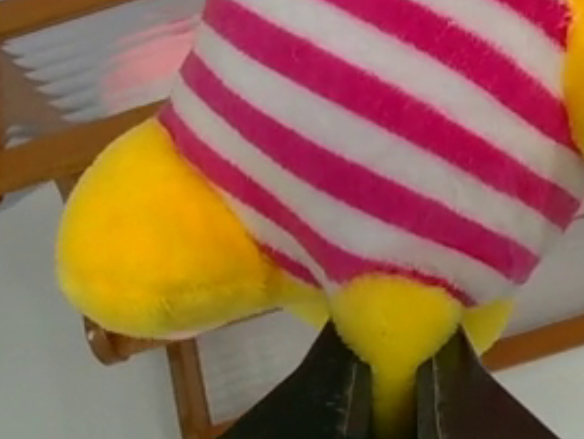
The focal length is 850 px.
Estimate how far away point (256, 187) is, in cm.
12.3
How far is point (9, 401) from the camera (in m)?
0.64
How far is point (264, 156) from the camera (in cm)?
12.1
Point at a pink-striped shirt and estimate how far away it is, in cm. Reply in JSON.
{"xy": [379, 102], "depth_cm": 11.3}
